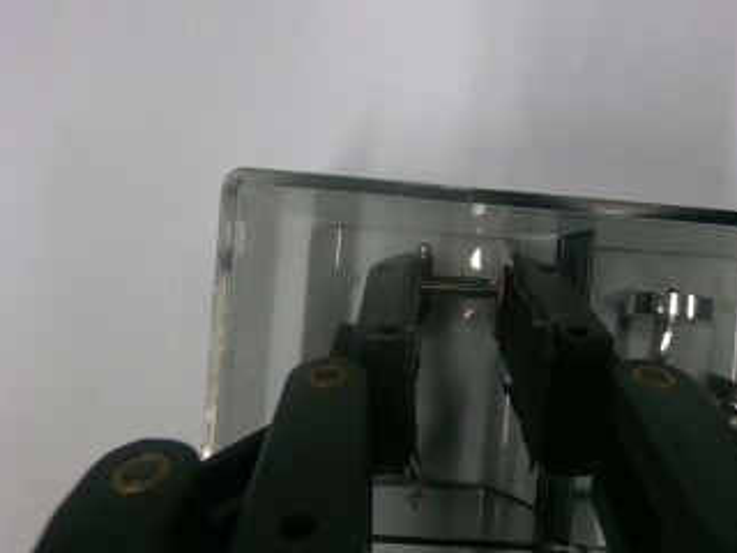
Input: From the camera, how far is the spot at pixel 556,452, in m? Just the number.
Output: 0.076
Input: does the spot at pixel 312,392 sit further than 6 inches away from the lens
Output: No.
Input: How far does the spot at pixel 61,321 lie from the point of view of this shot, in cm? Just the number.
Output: 12.1
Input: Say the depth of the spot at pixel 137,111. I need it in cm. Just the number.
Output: 11.9
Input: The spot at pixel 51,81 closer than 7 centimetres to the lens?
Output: No.
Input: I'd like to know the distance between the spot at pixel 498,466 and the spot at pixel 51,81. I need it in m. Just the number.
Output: 0.136
